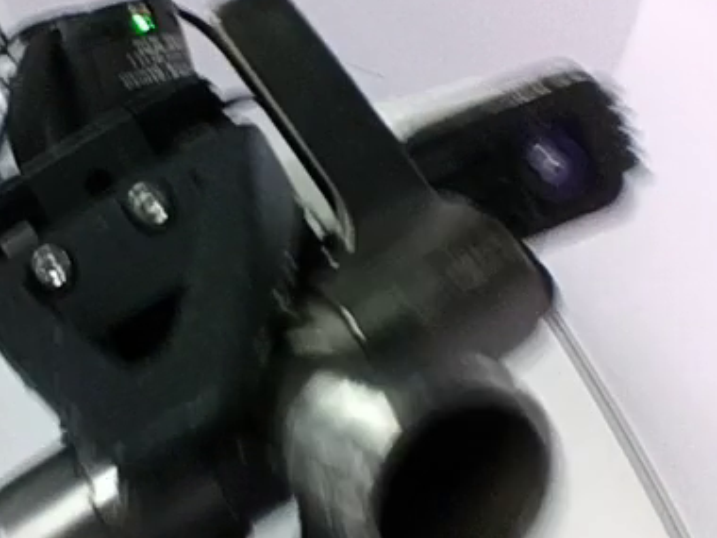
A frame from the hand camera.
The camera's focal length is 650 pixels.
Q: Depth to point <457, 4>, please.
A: Roughly 0.72 m.
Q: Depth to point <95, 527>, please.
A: Roughly 0.07 m.
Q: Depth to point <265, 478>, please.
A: Roughly 0.08 m.
